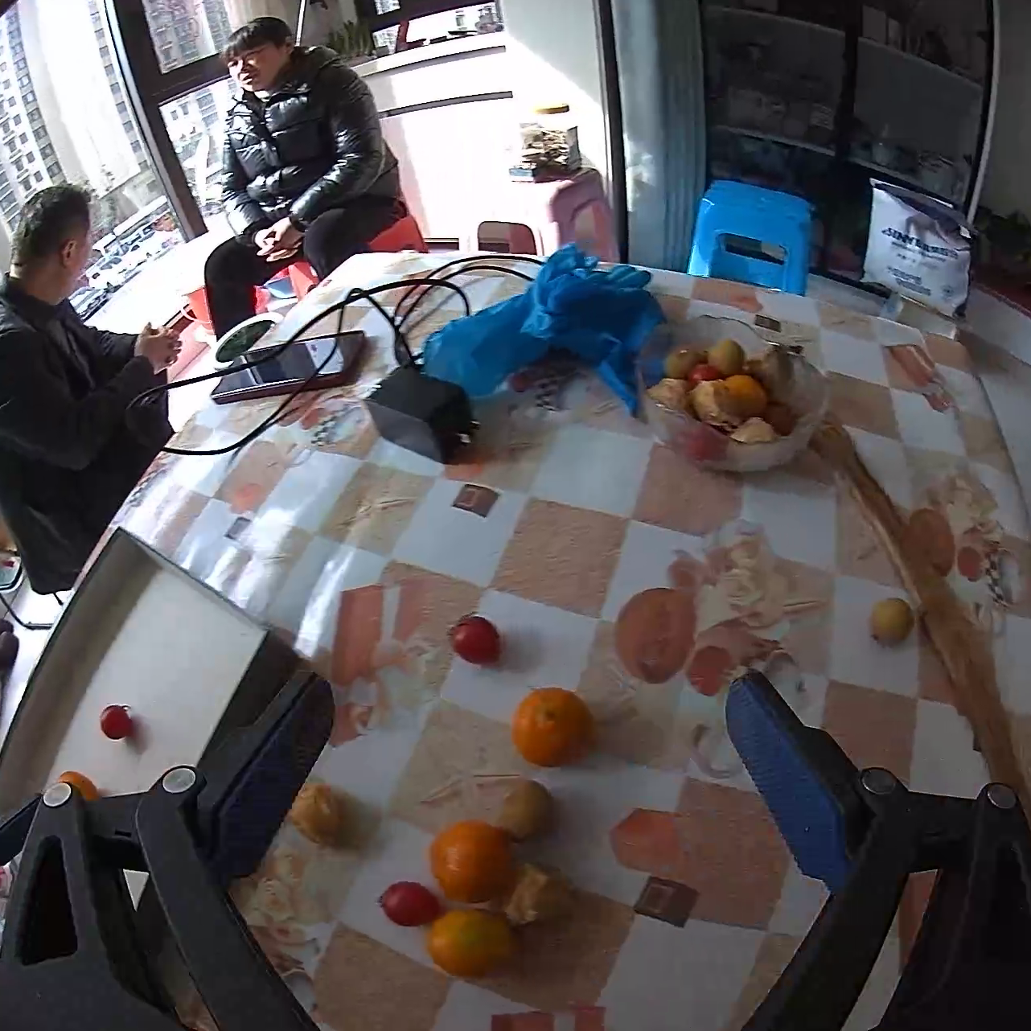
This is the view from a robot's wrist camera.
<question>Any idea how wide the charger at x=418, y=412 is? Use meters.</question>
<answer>0.050</answer>
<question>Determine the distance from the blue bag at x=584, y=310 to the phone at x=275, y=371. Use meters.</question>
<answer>0.290</answer>
